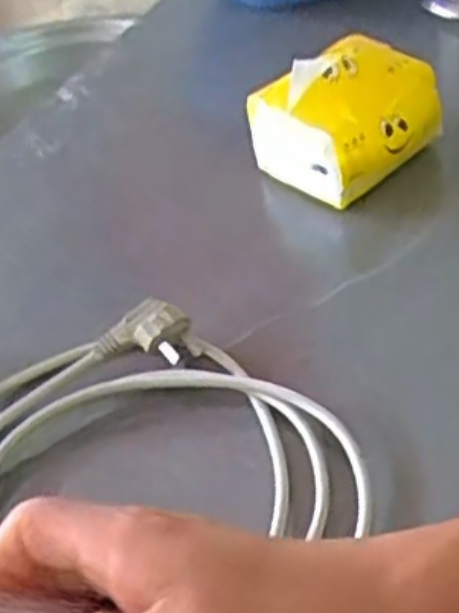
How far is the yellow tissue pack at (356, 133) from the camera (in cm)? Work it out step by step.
Edges: (265, 175), (419, 58)
Real size ~ 13.9 cm
Apparent size = sqrt((419 - 265)**2 + (175 - 58)**2) = 193 px
Focal length ~ 860 px
Depth = focal length * real size / apparent size = 860 * 13.9 / 193 = 61.9 cm
